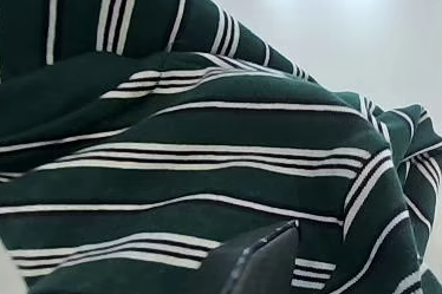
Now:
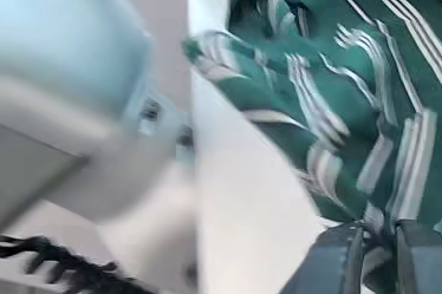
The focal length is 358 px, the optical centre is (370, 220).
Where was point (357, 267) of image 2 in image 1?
on the gripper
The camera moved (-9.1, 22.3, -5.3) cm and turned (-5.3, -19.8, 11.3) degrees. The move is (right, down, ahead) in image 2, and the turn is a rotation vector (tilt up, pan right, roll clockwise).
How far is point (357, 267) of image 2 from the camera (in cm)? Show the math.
Match in image 1: it moves with the camera, so can't triangulate
Depth by eye ≈ 7.5 cm
